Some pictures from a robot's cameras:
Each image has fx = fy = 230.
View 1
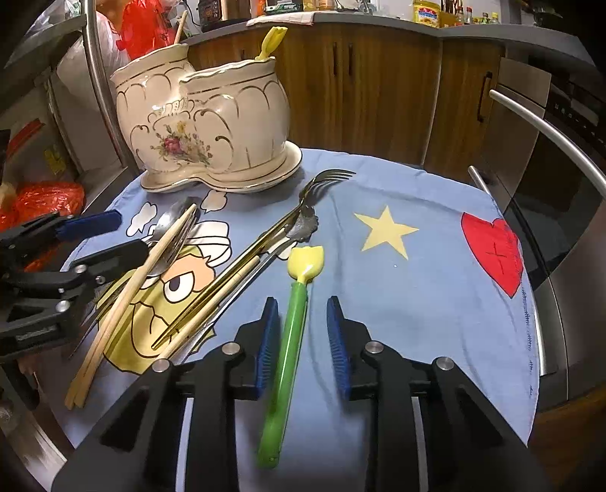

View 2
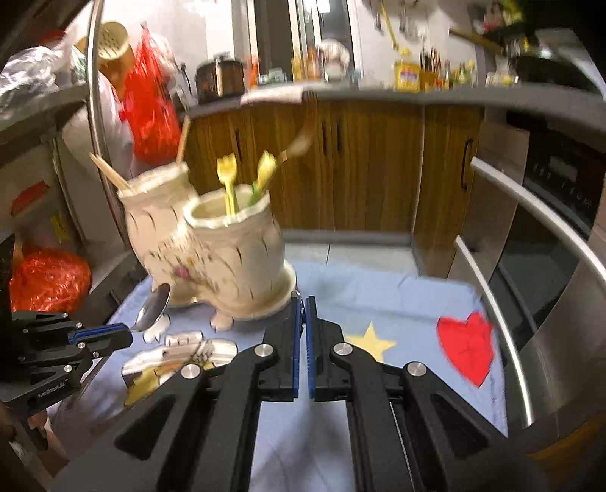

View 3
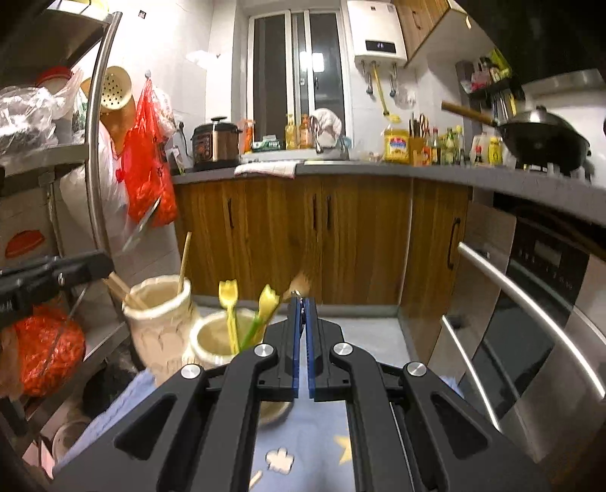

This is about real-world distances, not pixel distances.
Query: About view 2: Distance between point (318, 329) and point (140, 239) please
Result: Straight line: 19.1 cm.
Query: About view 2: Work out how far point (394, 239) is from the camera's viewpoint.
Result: The depth is 114.7 cm.
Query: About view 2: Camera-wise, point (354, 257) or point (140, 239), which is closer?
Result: Point (140, 239), it seems.
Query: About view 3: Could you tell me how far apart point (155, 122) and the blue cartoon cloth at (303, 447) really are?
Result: My estimate is 113.7 cm.
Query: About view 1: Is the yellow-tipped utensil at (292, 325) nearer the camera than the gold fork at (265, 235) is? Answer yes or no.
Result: Yes.
